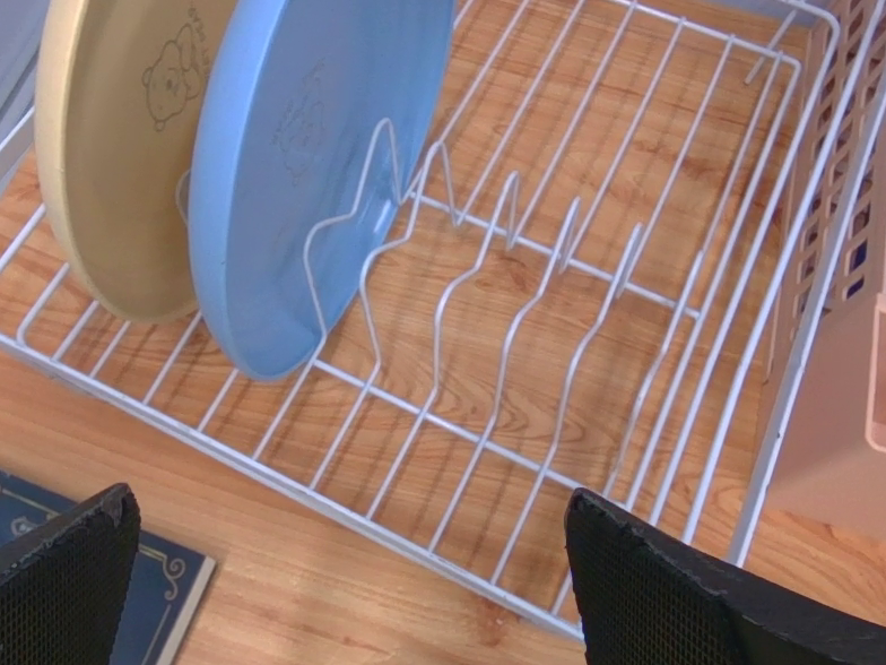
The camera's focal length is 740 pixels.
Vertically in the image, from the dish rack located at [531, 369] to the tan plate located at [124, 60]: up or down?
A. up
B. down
A
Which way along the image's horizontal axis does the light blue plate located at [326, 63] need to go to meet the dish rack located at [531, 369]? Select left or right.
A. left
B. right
B
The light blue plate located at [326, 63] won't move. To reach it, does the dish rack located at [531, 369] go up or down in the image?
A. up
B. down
A
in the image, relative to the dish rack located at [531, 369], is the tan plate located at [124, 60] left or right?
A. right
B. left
B
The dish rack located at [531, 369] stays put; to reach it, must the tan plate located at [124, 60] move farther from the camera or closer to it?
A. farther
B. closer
A
